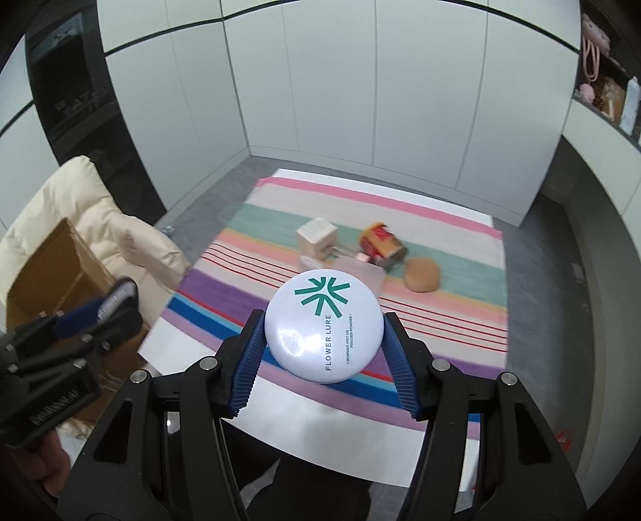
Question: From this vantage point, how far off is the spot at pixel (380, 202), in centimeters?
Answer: The camera is 51.3 centimeters from the spot at pixel (380, 202).

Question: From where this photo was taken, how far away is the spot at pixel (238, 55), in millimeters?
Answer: 1050 millimeters or so.

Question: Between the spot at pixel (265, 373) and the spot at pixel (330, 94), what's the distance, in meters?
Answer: That's roughly 1.241 meters.

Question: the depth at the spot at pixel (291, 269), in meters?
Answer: Looks like 0.414 meters.

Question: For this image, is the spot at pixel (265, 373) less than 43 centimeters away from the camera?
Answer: Yep.

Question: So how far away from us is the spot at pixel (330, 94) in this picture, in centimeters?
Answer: Roughly 107.1 centimeters.

